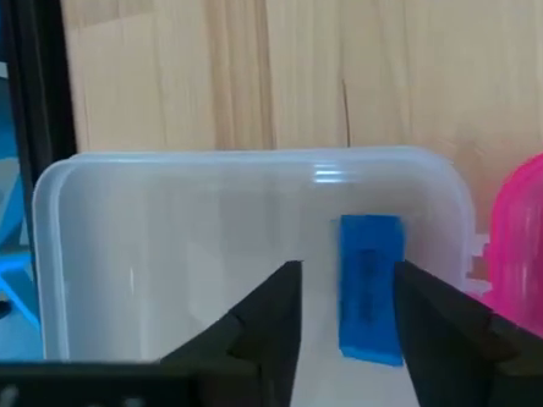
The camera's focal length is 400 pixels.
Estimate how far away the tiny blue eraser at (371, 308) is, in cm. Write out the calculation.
Real size ≈ 4.3 cm
Edges: (371, 215), (371, 361)
Size in pixels = 361 - 215 = 146 px
Distance = focal length · real size / size in pixels = 400 · 4.3 / 146 = 11.8 cm
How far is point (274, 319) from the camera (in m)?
0.07
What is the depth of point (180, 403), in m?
0.03
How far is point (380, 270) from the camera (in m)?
0.12
